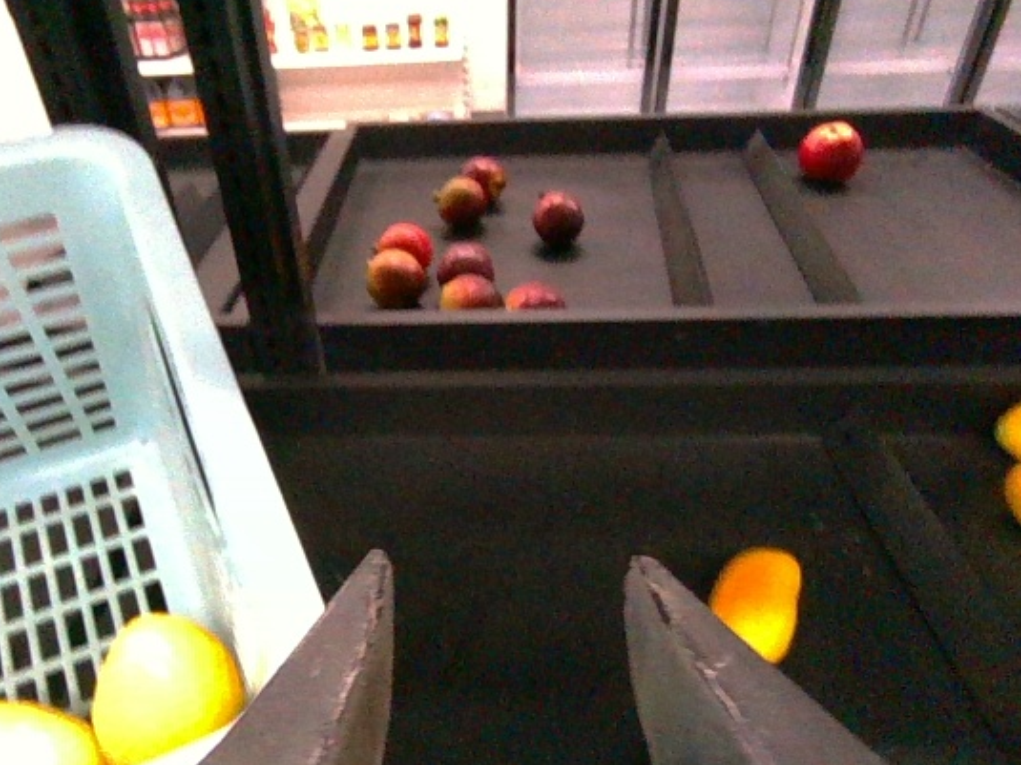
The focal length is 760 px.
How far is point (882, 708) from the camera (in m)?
0.542
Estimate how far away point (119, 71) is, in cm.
65.5
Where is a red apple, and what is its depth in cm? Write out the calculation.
Location: (831, 149)
Opposite edges: (831, 123), (831, 182)
Size in pixels = 182 - 123 = 59 px
Physical size: about 9.2 cm
Depth = focal length * physical size / size in pixels = 760 * 9.2 / 59 = 118.5 cm
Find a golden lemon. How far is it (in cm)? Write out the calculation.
Location: (754, 598)
Opposite edges: (729, 562), (795, 622)
Size in pixels = sqrt((795 - 729)^2 + (622 - 562)^2) = 89 px
Physical size: about 6.7 cm
Depth = focal length * physical size / size in pixels = 760 * 6.7 / 89 = 57.2 cm
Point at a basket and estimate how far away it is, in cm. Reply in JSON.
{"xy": [50, 468], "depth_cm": 42.4}
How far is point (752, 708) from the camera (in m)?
0.070
